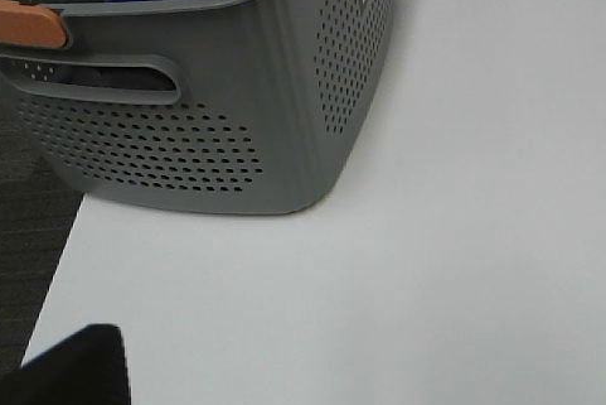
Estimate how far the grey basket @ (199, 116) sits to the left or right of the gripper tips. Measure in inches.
4.1 inches left.

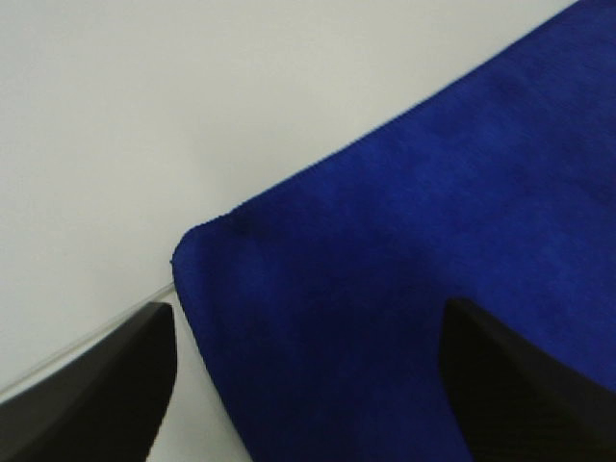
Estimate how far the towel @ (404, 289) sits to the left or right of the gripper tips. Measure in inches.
1.8 inches right.

